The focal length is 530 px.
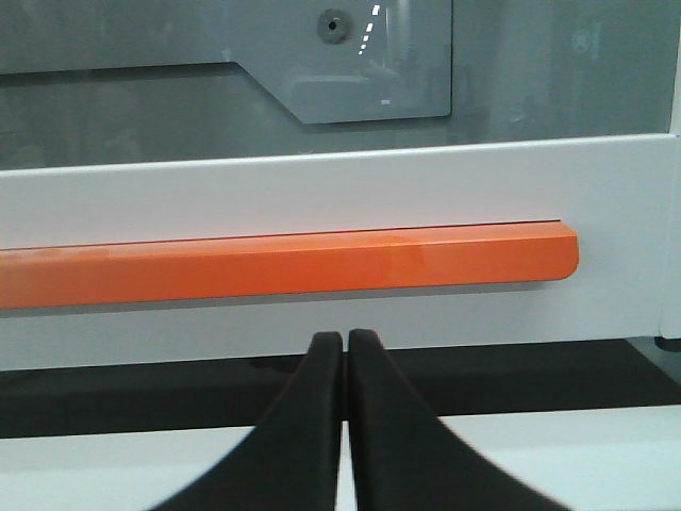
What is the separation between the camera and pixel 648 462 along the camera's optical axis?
23.9 centimetres

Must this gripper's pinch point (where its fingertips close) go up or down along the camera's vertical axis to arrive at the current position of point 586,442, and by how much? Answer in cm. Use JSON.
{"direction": "down", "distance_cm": 6.8}

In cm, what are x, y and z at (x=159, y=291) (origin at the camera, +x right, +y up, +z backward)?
(-8.2, -2.4, -23.7)

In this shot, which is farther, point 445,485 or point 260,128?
point 260,128

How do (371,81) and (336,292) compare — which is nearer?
(336,292)

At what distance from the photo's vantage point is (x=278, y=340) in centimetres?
26.5

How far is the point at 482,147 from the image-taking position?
9.49 inches

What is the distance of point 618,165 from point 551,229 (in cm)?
4.2

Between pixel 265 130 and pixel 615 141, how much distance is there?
0.780 meters

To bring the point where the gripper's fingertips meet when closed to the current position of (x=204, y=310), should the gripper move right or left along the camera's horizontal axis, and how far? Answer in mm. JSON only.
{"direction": "left", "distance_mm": 67}

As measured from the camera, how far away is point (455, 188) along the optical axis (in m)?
0.245

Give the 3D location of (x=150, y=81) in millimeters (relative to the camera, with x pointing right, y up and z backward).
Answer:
(-336, 277, -932)

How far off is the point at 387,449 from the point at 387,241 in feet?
0.552

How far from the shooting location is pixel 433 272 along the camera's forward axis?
0.767ft

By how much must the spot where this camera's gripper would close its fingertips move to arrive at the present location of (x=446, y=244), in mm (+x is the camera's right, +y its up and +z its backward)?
(46, 27, -111)

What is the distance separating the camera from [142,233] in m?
0.254

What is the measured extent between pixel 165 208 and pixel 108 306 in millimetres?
54

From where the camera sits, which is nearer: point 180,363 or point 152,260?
point 152,260

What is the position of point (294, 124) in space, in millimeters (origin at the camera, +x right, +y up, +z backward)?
(-85, 207, -951)

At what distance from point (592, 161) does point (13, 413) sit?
361 millimetres

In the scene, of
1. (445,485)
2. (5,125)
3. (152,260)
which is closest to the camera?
(445,485)

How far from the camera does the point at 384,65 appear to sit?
0.905 m

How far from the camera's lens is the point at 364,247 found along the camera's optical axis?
0.234m

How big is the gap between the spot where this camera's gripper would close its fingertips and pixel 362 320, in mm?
142

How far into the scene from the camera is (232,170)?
24.5 centimetres

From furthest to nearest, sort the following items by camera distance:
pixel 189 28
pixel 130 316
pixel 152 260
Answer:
pixel 189 28 > pixel 130 316 > pixel 152 260
